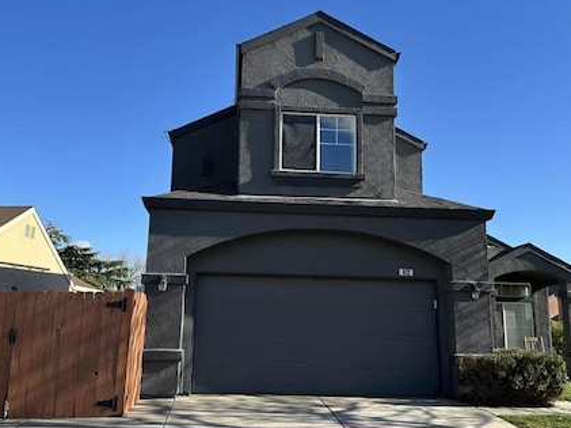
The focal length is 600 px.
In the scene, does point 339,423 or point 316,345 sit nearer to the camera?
point 339,423

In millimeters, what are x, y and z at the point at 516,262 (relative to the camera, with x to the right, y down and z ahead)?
(6163, 1302, 15974)

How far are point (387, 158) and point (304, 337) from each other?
433 cm

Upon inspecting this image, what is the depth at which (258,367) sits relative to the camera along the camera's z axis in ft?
39.3

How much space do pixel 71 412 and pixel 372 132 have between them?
8258 millimetres

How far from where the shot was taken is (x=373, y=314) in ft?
40.7

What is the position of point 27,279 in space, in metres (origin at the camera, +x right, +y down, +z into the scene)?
(-10.78, 2.72, 24.98)

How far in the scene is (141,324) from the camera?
11.3 meters

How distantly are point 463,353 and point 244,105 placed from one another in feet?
22.6

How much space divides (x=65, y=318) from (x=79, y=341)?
0.43 meters

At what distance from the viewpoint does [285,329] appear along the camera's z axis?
1221cm

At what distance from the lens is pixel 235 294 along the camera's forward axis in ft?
40.3

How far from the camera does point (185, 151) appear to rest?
592 inches

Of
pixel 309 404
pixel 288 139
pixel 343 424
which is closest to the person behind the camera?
pixel 343 424

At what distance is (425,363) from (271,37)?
25.8 ft

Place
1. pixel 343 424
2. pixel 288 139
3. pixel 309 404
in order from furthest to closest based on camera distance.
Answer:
pixel 288 139, pixel 309 404, pixel 343 424

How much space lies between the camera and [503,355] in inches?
449

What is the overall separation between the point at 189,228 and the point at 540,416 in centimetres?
724

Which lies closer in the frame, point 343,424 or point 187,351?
point 343,424

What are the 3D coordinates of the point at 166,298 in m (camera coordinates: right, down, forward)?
(-2.35, 1.65, 11.77)

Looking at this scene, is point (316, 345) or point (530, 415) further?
point (316, 345)

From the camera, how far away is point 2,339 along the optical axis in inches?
371

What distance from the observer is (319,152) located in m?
13.1
